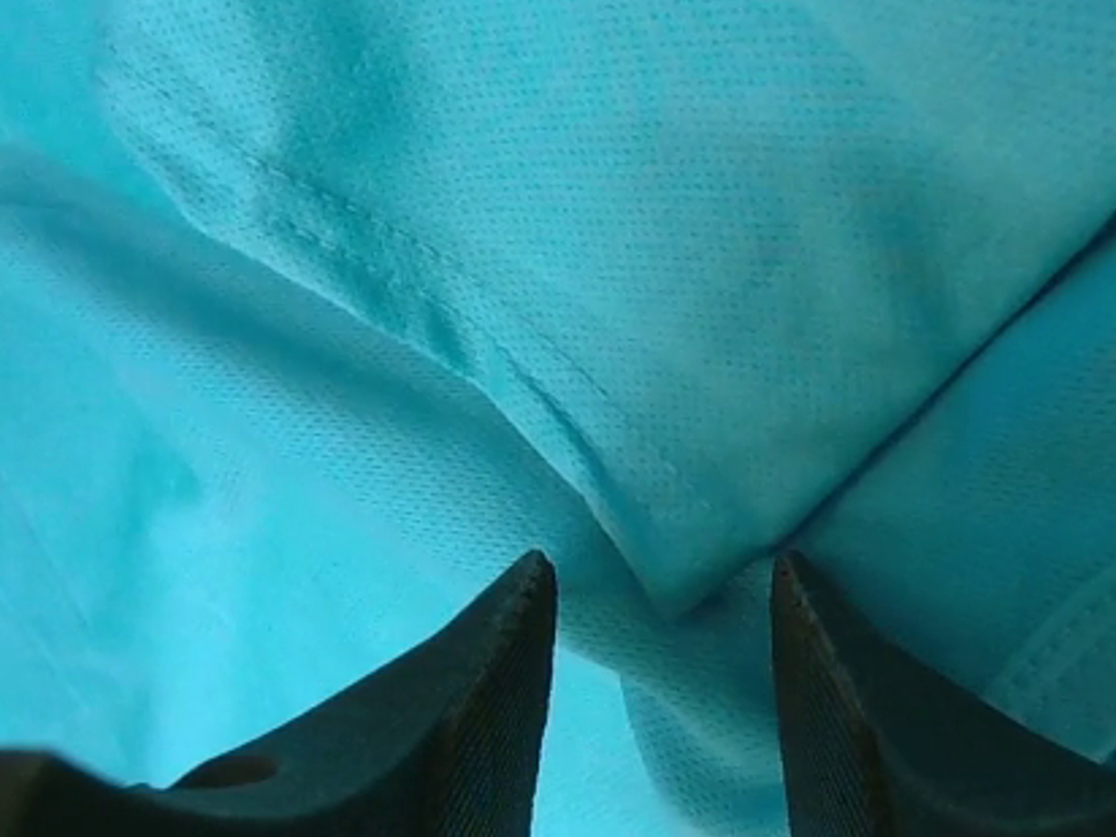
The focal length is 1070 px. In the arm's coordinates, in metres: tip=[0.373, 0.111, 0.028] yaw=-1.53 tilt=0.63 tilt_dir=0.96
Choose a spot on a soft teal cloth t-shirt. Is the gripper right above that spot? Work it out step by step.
Soft teal cloth t-shirt: pixel (358, 188)
Where the gripper would land: (676, 557)
Error right in the image ≈ -0.058 m
Error up in the image ≈ 0.044 m
Image right, in the arm's axes = (cos(yaw), sin(yaw)) = (cos(-1.53), sin(-1.53)) = (0.041, -0.999)
Image up, in the arm's axes = (-sin(yaw), cos(yaw)) = (0.999, 0.041)
Move = error right × image right + error up × image up = -0.058 × (0.041, -0.999) + 0.044 × (0.999, 0.041) = (0.042, 0.060) m
Target = tip + move = (0.373, 0.111) + (0.042, 0.060) = (0.415, 0.171) m
Length of the move = √(0.042² + 0.060²) = 0.073 m
Lined up (within 0.02 m)? 0.073 ≥ 0.02, so no
